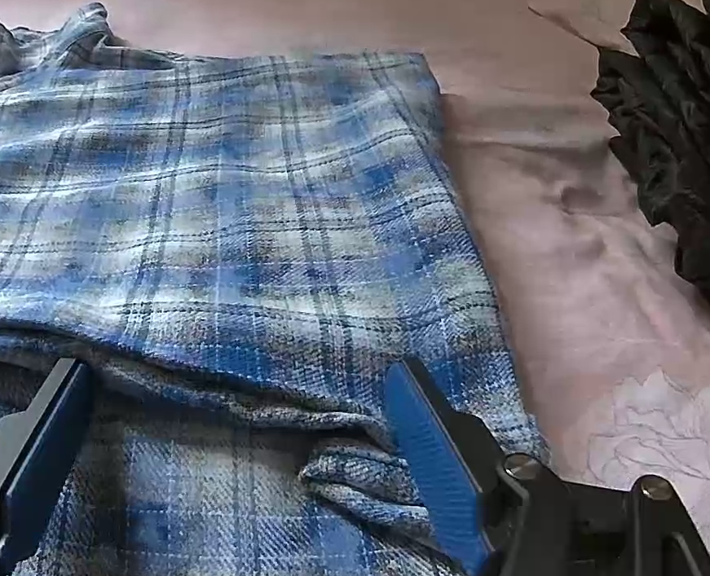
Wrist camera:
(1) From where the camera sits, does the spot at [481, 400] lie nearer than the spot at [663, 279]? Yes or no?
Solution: Yes.
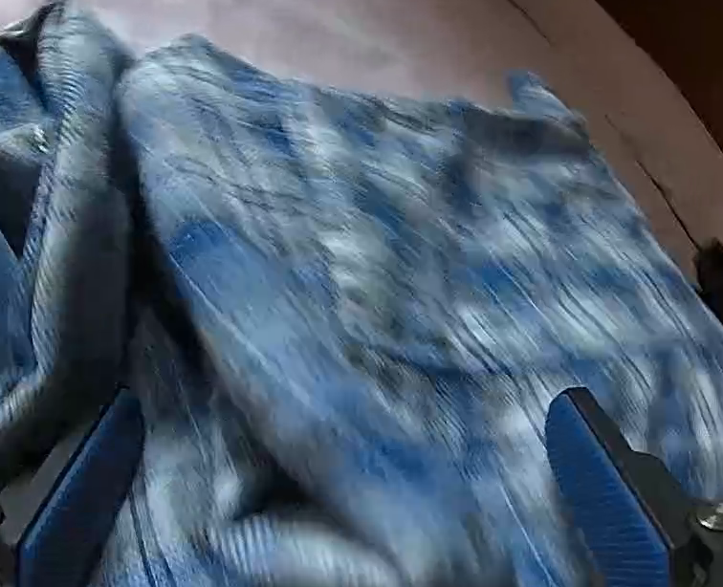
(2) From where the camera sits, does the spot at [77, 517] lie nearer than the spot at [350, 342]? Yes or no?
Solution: Yes.
